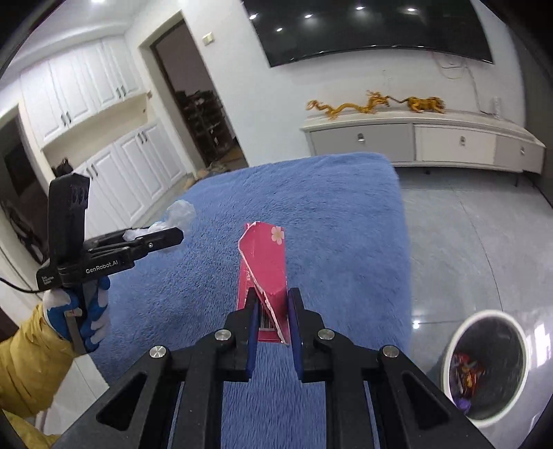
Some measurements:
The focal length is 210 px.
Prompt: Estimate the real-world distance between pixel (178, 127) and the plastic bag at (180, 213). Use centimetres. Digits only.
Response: 249.9

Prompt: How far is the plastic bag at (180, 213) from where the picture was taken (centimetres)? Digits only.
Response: 22.0

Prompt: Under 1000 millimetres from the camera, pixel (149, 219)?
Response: No.

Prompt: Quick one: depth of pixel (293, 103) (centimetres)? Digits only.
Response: 121.3

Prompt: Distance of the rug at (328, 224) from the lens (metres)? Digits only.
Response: 0.302

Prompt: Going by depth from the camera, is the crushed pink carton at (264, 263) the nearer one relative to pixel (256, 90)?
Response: Yes.

